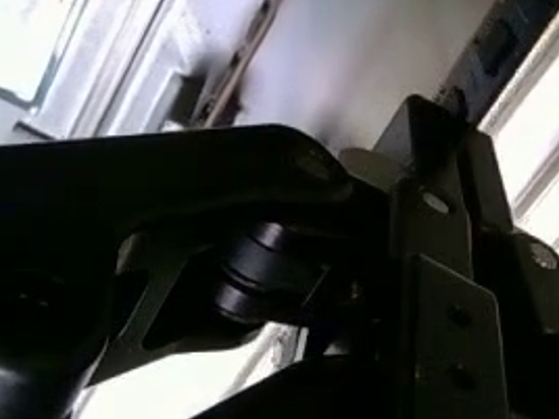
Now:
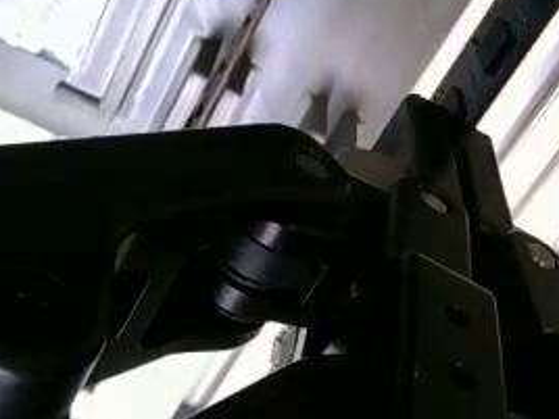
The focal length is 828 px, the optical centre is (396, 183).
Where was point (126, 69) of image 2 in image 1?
[94, 109]
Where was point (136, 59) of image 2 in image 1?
[107, 98]
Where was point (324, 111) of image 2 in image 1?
hidden
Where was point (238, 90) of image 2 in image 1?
hidden
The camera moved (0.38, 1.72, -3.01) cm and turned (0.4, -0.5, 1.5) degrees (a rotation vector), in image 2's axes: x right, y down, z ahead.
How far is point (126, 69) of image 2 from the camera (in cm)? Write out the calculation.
Same point in image 1: (94, 109)
Lens distortion: small
With the camera's turn undone = (94, 109) rotated by (-0.4, 0.5, -1.5) degrees = (101, 123)
Parallax in y = 123 − 69 = 54 px
Pixels from centre = 123 − 183 = -60 px
Depth = (focal length × move down − pixels from centre × move ahead) ÷ parallax = (828 × 1.72 − (-60) × (-3.01)) ÷ 54 = (1424.16 − 180.6) ÷ 54 = 1243.56 ÷ 54 = 23.0 cm
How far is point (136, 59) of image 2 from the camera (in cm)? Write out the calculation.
Same point in image 1: (107, 98)
Lens distortion: small
With the camera's turn undone = (107, 98) rotated by (-0.4, 0.5, -1.5) degrees = (113, 112)
Parallax in y = 112 − 59 = 53 px
Pixels from centre = 112 − 183 = -71 px
Depth = (focal length × move down − pixels from centre × move ahead) ÷ parallax = (828 × 1.72 − (-71) × (-3.01)) ÷ 53 = (1424.16 − 213.71) ÷ 53 = 1210.45 ÷ 53 = 22.8 cm
